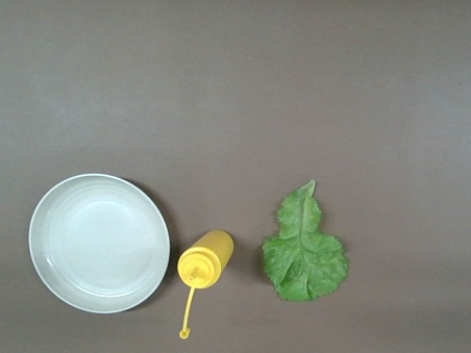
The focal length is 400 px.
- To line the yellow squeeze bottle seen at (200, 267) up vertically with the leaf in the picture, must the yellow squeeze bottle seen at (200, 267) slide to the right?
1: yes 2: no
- 1
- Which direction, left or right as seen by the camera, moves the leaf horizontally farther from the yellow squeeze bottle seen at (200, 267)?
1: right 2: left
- 1
